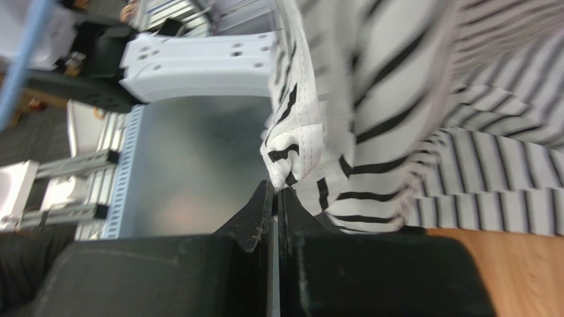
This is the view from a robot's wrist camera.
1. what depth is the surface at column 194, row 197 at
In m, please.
0.46 m
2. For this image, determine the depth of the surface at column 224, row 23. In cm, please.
58 cm
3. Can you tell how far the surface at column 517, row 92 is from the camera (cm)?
30 cm
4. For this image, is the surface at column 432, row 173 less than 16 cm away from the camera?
no
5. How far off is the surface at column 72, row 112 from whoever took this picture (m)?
1.53 m
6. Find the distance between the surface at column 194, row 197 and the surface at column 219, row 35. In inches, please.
13 in
